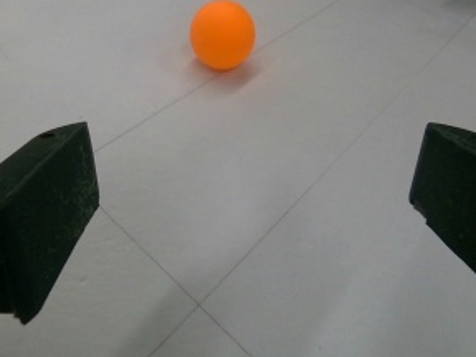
1. I'd like to know the width of the orange ball. No need to be exact.
4 centimetres
2. What is the depth value of the orange ball?
1: 20 centimetres 2: 13 centimetres
1
